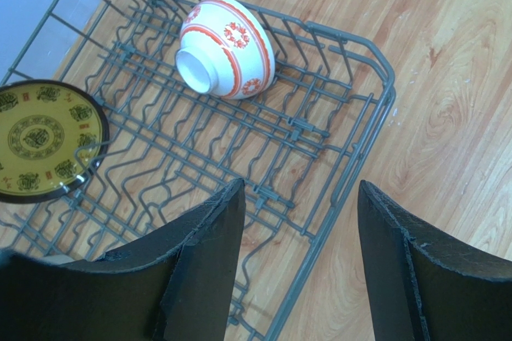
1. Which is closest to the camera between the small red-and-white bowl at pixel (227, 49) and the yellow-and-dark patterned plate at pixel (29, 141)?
small red-and-white bowl
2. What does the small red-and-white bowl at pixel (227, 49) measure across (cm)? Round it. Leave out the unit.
10
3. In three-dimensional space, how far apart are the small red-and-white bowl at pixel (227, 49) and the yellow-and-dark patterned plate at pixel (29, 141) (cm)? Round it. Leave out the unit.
27
